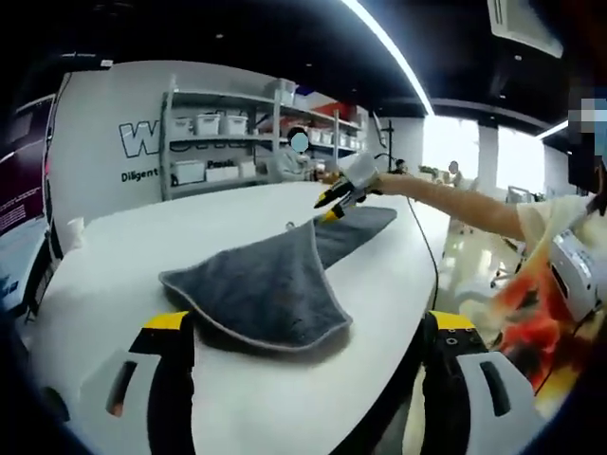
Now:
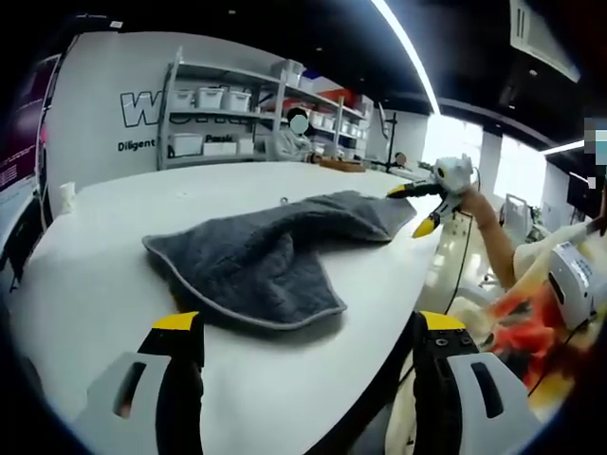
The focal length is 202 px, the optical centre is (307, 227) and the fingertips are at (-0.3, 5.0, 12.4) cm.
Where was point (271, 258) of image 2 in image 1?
[281, 283]
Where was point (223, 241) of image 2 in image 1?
[235, 271]
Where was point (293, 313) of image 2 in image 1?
[304, 333]
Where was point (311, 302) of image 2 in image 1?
[320, 321]
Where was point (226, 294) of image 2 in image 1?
[242, 322]
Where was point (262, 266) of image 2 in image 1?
[272, 292]
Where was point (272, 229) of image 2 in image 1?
[281, 256]
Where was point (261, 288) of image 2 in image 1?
[273, 313]
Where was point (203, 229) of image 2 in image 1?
[215, 262]
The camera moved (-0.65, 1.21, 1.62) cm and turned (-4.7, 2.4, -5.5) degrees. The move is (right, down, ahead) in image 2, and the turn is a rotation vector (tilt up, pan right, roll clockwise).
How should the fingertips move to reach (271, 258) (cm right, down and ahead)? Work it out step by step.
In image 1: (281, 283)
Lens distortion: small
Corrected for the turn = (281, 283) rotated by (4.7, -2.4, 5.5) degrees = (269, 263)
Shift in y = 263 - 258 = 5 px, too small to triangulate
Depth by eye ≈ 23.6 cm
Right of the camera = (x - centre x) · depth / focal length = (271 - 307) · 23.6 / 202 = -4.2 cm
Down from the camera = (y - centre y) · depth / focal length = (258 - 227) · 23.6 / 202 = 3.6 cm
From the fingertips = (right, down, depth) - fingertips = (-4.2, 3.6, 23.6) - (-0.3, 5.0, 12.4) = (-3.9, -1.4, 11.2) cm
Would closing now pinch that exact spot? no
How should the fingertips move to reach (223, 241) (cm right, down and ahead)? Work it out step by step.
In image 1: (235, 271)
Lens distortion: small
Corrected for the turn = (235, 271) rotated by (4.7, -2.4, 5.5) degrees = (223, 247)
Shift in y = 247 - 241 = 6 px, too small to triangulate
Depth by eye ≈ 28.8 cm
Right of the camera ≈ -12.8 cm
Down from the camera ≈ 2.1 cm
From the fingertips = (right, down, depth) - fingertips = (-12.8, 2.1, 28.8) - (-0.3, 5.0, 12.4) = (-12.5, -2.9, 16.4) cm
Would closing now pinch that exact spot? no
